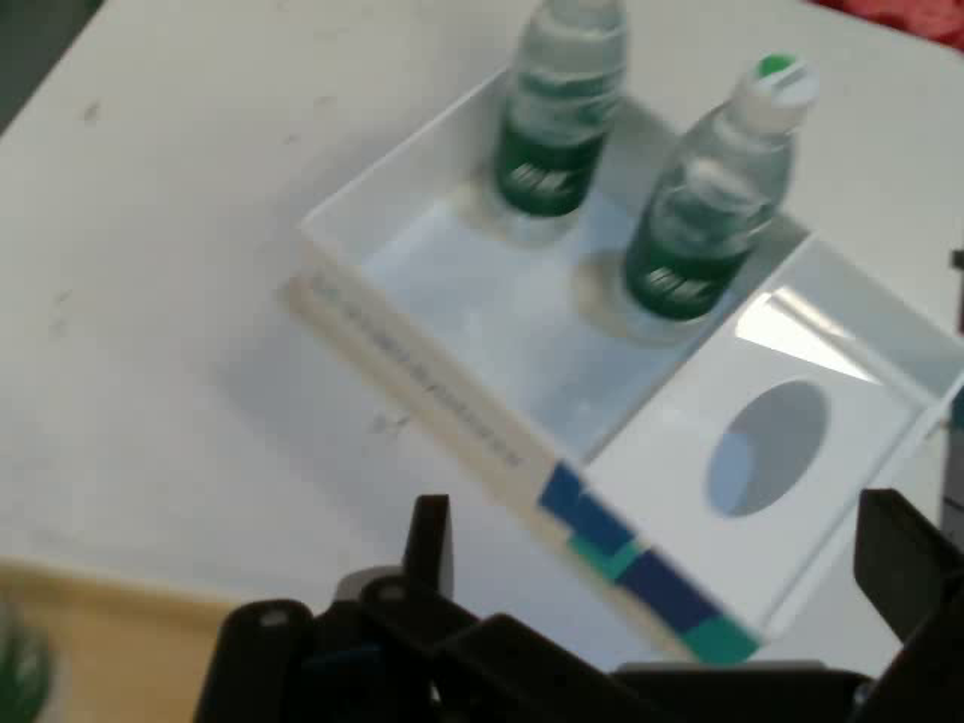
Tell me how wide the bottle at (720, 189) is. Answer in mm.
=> Just about 54 mm.
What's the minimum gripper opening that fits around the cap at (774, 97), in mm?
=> Just about 30 mm.
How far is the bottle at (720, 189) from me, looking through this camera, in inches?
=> Looks like 16.4 in.
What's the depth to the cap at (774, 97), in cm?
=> I'd estimate 37.9 cm.
